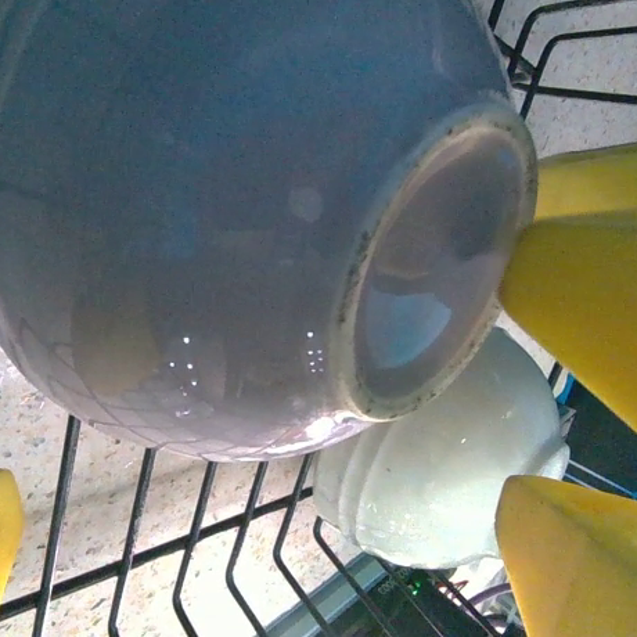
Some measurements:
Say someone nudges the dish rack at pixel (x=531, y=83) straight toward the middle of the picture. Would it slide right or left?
left
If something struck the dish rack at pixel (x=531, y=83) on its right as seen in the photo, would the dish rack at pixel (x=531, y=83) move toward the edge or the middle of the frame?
the middle
